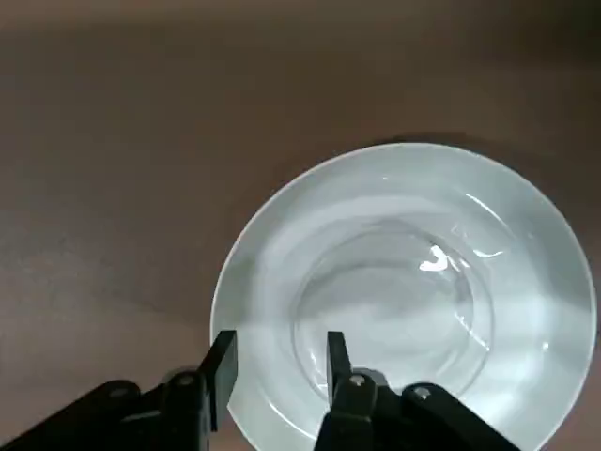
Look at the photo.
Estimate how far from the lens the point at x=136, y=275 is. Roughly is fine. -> About 19 cm.
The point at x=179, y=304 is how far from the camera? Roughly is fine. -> About 19 cm.
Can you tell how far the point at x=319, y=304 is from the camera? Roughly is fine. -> About 19 cm.
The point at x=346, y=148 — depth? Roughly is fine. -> About 18 cm.
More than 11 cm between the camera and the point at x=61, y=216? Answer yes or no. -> Yes.
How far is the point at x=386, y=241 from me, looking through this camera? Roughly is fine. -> About 19 cm.
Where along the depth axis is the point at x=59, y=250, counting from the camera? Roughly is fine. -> About 19 cm.
